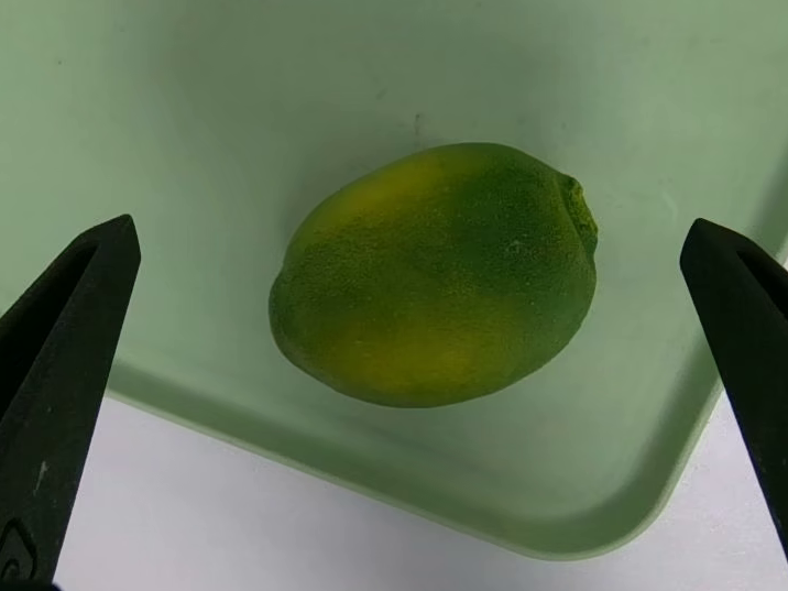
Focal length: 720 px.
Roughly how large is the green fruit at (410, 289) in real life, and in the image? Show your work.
Physical size: about 8.6 cm
Endpoints: (277, 342), (592, 219)
Size in the image = sqrt((592 - 277)^2 + (342 - 219)^2) = 338 px
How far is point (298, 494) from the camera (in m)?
0.247
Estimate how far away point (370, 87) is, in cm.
21.5
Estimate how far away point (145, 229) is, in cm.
23.4
